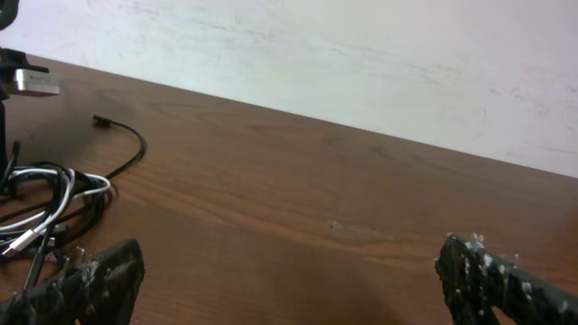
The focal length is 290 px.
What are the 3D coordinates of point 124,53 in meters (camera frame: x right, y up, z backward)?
(-0.342, 0.227, -0.613)

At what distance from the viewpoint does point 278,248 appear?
1.014 ft

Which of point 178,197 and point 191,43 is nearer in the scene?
point 178,197

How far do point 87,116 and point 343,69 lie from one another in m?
0.452

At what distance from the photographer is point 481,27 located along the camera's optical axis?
489 millimetres

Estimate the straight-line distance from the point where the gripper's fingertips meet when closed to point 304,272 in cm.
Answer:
20.9

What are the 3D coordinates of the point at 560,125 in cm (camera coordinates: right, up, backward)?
(51.6, 6.6, -54.6)

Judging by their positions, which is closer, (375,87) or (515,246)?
(515,246)

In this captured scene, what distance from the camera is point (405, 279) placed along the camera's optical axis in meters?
0.302

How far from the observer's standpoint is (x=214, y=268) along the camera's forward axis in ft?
0.908

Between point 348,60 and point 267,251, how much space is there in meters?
0.398

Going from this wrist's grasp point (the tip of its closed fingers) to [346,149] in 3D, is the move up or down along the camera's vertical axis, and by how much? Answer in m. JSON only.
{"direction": "up", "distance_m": 0.056}

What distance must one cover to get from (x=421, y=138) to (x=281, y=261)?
440 millimetres

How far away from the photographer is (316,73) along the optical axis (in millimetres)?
570

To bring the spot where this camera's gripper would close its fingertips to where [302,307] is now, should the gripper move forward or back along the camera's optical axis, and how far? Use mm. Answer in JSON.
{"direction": "forward", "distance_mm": 163}

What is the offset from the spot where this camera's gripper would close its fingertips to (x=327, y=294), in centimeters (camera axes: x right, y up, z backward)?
(3.9, -9.0, -17.7)

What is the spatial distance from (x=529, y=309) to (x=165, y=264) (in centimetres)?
27.4

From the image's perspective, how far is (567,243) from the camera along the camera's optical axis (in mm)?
398

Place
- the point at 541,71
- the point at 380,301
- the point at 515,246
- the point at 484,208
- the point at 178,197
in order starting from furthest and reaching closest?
the point at 541,71, the point at 484,208, the point at 515,246, the point at 178,197, the point at 380,301

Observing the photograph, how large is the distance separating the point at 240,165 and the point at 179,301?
213 millimetres

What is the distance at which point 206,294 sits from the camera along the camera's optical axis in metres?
0.253

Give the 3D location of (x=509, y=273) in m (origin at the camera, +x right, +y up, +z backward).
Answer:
(0.052, -0.026, -0.067)

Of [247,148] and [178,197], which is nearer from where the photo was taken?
[178,197]

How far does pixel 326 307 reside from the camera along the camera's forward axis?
26.1 cm

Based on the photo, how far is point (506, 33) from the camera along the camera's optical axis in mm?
488

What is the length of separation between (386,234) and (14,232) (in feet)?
1.258

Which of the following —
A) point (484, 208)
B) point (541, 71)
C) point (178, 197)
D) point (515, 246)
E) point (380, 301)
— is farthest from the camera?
point (541, 71)
